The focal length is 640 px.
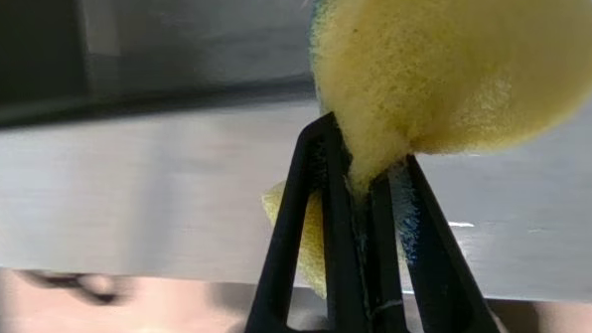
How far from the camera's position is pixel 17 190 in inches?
18.24

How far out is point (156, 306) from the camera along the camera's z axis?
5.442ft

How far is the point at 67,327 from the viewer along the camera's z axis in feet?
6.062

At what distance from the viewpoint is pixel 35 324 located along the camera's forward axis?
1917 mm

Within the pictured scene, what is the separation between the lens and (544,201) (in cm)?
28.1

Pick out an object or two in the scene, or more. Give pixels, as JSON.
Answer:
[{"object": "yellow sponge", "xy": [449, 14]}]

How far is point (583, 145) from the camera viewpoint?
0.891 ft

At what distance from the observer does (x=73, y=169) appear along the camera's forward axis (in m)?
0.431

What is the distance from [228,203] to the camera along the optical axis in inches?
14.23

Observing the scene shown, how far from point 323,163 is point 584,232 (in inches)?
7.90

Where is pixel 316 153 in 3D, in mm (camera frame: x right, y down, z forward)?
(4, -2, 118)

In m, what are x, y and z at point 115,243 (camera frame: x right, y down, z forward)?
(-0.117, 0.050, 0.413)
